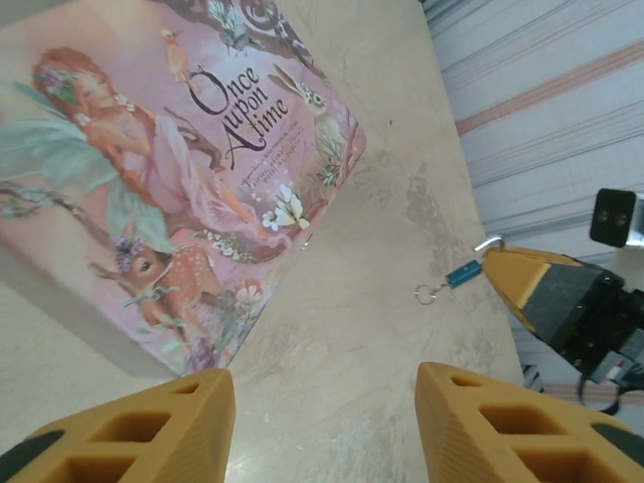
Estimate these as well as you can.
### Gripper-to-pink tin @ (180, 171) alignment offset, please. I need it in centimetres. Return JSON. Use signs: + is right and down.
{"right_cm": -7.8, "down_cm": -1.3}

### what sideways move puts the gripper in line with the tiny teal padlock @ (465, 273)? I need it in centimetres. Return JSON. Count right as positive.
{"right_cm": 10.6}

### In the approach direction, what's the distance between the fingertips and the tiny teal padlock @ (465, 273)? I need it in centimetres. Return JSON.
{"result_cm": 18.9}

### Along the tool's pointing axis, how far past the tip is the pink tin @ (180, 171)? I need it in centimetres. Return JSON.
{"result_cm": 13.6}

